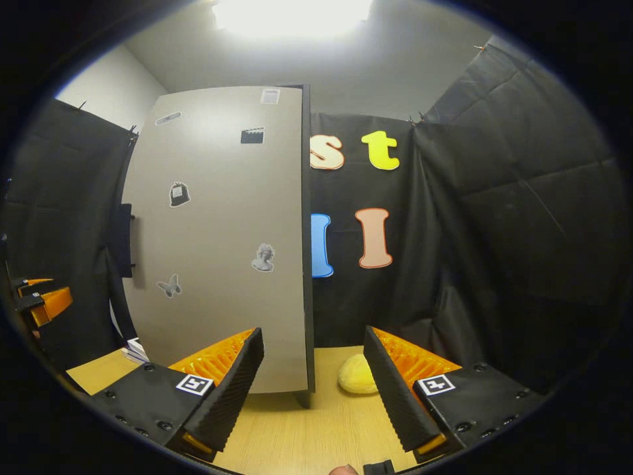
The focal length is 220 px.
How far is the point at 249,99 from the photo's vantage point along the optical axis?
0.286 m

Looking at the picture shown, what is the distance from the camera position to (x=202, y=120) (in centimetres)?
28.2

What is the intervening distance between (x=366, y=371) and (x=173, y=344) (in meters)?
0.462

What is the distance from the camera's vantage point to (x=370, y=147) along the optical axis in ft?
2.914

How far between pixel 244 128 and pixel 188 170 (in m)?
0.119

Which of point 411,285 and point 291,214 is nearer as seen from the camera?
point 291,214

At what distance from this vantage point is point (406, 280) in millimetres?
824

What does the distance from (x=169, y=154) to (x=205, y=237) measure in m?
0.191

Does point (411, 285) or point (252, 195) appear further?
point (411, 285)

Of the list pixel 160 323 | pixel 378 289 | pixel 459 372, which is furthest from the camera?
pixel 378 289

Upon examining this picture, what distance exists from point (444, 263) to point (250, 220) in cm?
82.8

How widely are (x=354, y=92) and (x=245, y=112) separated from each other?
1.027 m

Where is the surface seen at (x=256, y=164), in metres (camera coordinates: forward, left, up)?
(0.286, 0.089, 0.123)

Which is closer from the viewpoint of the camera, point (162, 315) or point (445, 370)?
point (445, 370)

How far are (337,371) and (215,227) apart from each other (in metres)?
0.602

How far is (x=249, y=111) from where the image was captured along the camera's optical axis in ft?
0.938

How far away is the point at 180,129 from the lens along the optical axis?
27.7 cm

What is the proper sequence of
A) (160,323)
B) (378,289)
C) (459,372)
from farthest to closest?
(378,289) > (160,323) > (459,372)

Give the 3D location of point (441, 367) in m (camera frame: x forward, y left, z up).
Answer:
(0.076, -0.067, -0.078)

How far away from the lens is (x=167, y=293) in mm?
267

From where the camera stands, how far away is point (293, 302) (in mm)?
287

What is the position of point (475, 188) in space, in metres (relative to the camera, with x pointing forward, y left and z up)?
(0.532, -0.529, 0.189)

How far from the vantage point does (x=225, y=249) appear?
0.280 metres
